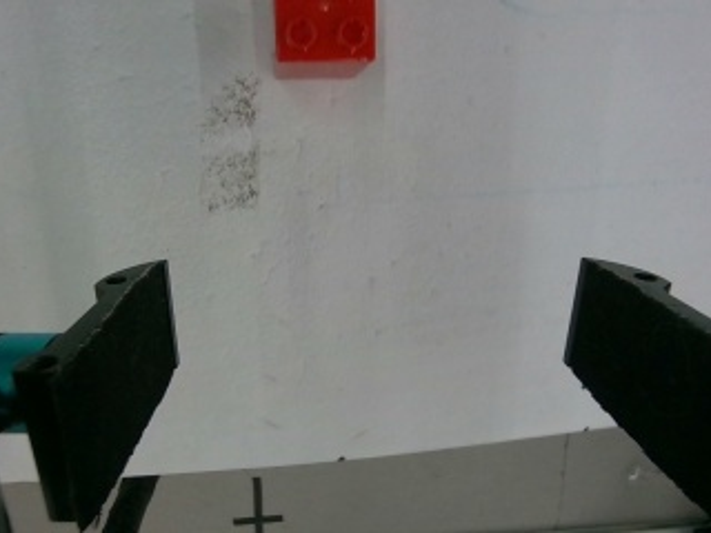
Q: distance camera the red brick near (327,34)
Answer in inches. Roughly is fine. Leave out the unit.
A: 6
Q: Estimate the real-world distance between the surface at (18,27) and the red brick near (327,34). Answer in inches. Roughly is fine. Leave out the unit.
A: 5
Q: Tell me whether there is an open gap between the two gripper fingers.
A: Yes, there is.
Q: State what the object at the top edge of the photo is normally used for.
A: Building things in play
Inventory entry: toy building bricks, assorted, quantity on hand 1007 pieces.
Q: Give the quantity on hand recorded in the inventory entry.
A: The recorded quantity on hand is 1007 pieces.
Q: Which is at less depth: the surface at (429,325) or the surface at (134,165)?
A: surface at (134,165)
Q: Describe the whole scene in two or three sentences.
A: Two black gripper fingers reach in from the left and right over a pale, slightly scuffed surface. A red toy brick sits at the top edge, partly out of view. Along the bottom, a greyish strip carries a dark cross-shaped mark.
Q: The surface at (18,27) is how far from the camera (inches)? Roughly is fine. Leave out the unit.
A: 7
